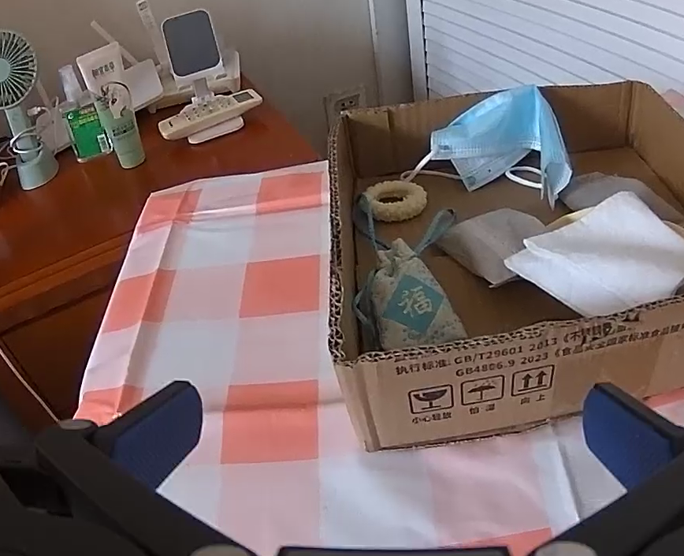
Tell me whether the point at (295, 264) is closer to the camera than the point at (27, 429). yes
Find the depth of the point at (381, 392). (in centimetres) 26cm
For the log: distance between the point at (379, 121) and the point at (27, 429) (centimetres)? 59cm
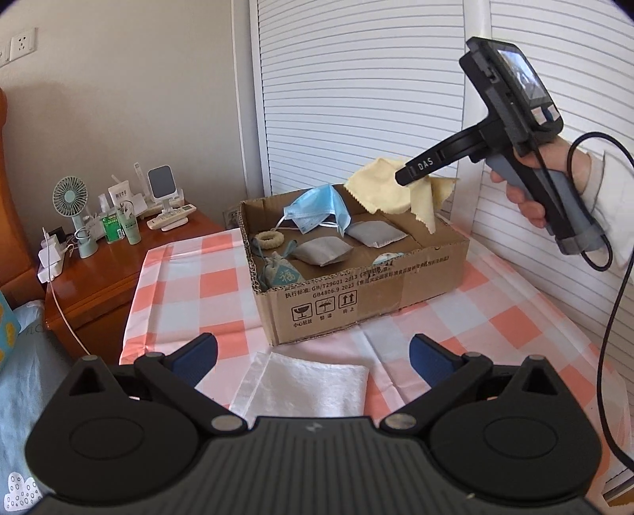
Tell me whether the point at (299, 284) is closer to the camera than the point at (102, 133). yes
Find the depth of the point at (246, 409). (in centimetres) 22cm
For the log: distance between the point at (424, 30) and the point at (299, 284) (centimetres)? 56cm
